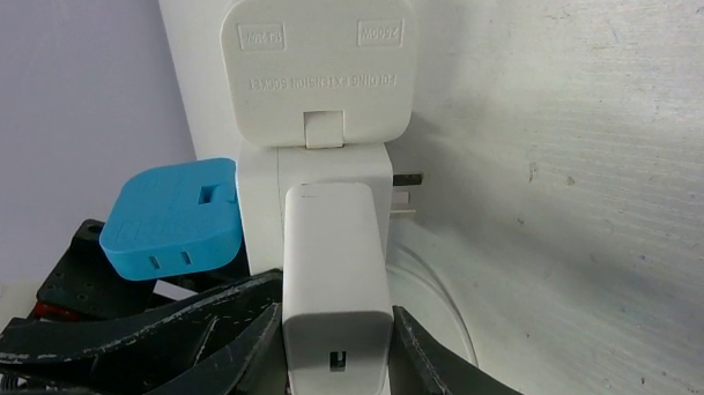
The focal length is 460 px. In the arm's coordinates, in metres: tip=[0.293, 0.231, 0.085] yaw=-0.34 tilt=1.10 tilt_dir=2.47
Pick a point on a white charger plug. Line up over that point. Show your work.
White charger plug: at (334, 289)
Spot straight below the gripper: (511, 254)
Gap right in the image ~ 0.010 m (as if seen from straight overhead; perspective puts the point's pixel left of the landing spot)
Gap up in the image ~ 0.019 m (as if seen from straight overhead; perspective puts the point's pixel below the landing spot)
Image right, in the arm's axes = (cos(yaw), sin(yaw)) = (cos(-0.34), sin(-0.34)) = (0.943, -0.333)
Image up, in the arm's axes = (-sin(yaw), cos(yaw)) = (0.333, 0.943)
Move = gap right * image right + gap up * image up = 0.010 * (0.943, -0.333) + 0.019 * (0.333, 0.943) = (0.016, 0.015) m
Target = tip + move = (0.293, 0.231) + (0.016, 0.015) = (0.309, 0.246) m
Length of the move = sqrt(0.016**2 + 0.015**2) = 0.022 m
Already lined up (within 0.02 m)? 0.022 >= 0.02, so no
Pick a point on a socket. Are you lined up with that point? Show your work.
Socket: at (312, 166)
Spot straight below the gripper: (511, 254)
Gap right in the image ~ -0.041 m
Gap up in the image ~ 0.034 m
Image right, in the arm's axes = (cos(yaw), sin(yaw)) = (cos(-0.34), sin(-0.34)) = (0.943, -0.333)
Image up, in the arm's axes = (-sin(yaw), cos(yaw)) = (0.333, 0.943)
Move = gap right * image right + gap up * image up = -0.041 * (0.943, -0.333) + 0.034 * (0.333, 0.943) = (-0.027, 0.046) m
Target = tip + move = (0.293, 0.231) + (-0.027, 0.046) = (0.266, 0.277) m
Length of the move = sqrt((-0.027)**2 + 0.046**2) = 0.053 m
Lined up (within 0.02 m)? 0.053 >= 0.02, so no
